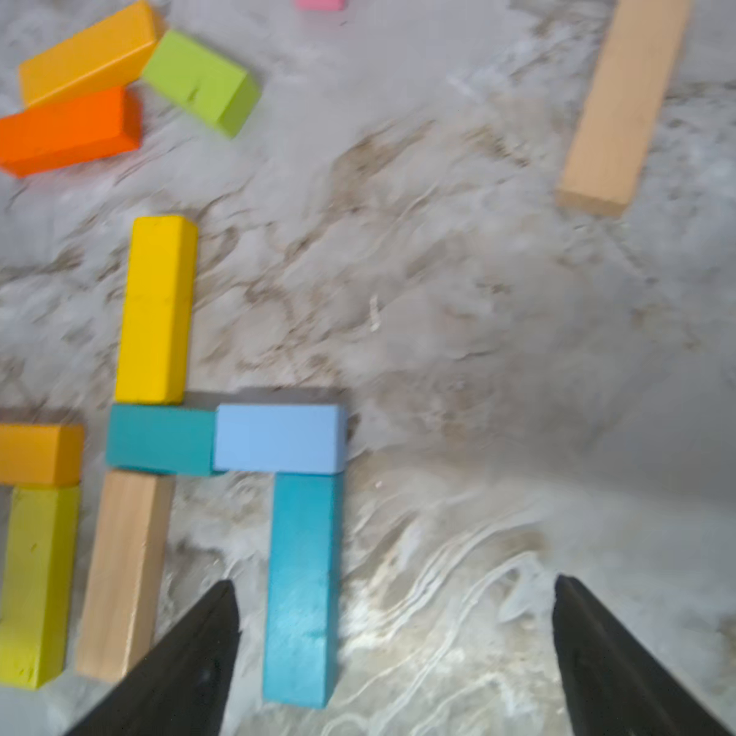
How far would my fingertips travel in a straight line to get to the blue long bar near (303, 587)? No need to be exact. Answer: Roughly 10 cm.
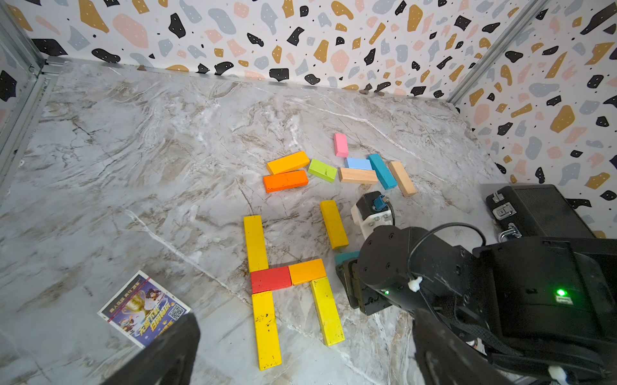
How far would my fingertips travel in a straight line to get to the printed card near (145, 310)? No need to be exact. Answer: Roughly 29 cm.
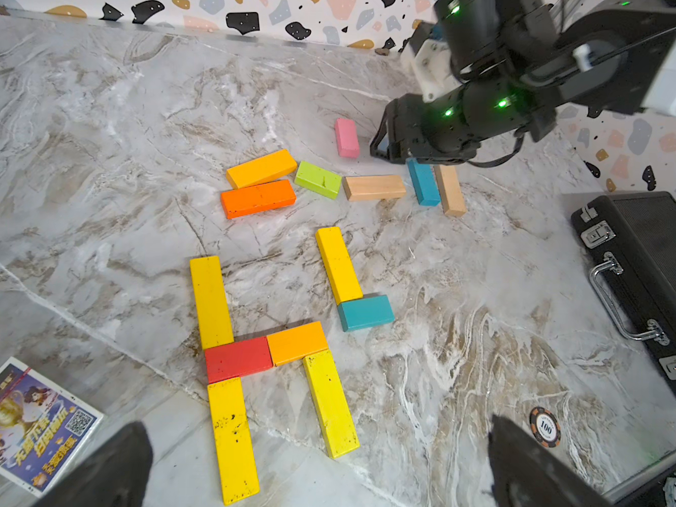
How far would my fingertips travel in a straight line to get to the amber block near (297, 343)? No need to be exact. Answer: Roughly 26 cm.
